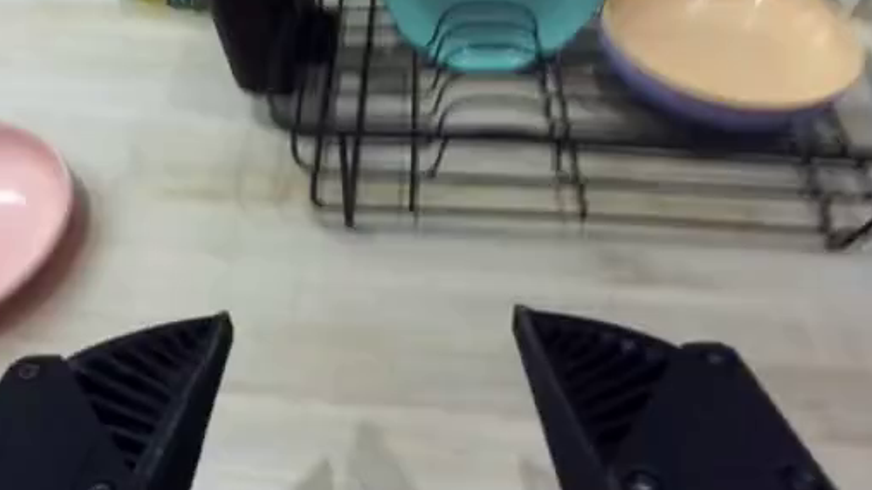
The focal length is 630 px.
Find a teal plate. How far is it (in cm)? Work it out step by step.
Location: (491, 16)
Edge pixels: (394, 18), (590, 18)
Apparent size = 590 - 394 = 196 px
Real size ≈ 14.7 cm
Distance from the camera = focal length * real size / apparent size = 630 * 14.7 / 196 = 47.2 cm
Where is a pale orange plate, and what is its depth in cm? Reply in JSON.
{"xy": [736, 33], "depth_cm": 48.3}
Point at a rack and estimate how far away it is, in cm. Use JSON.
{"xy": [521, 117], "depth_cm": 47.7}
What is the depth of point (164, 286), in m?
0.39
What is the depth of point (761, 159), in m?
0.45
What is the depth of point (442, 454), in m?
0.33
